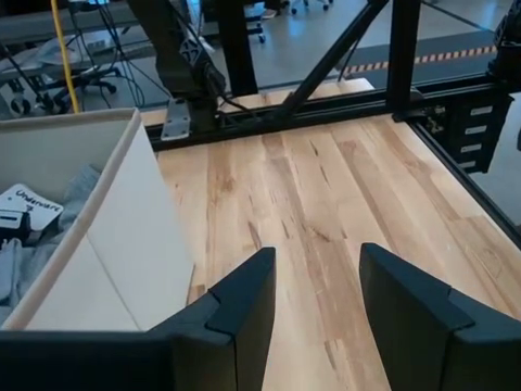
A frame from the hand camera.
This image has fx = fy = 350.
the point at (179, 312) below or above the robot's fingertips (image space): below
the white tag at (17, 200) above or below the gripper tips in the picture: above
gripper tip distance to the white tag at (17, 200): 12.8 inches
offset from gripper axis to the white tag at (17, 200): left: 10.1 inches and down: 2.0 inches
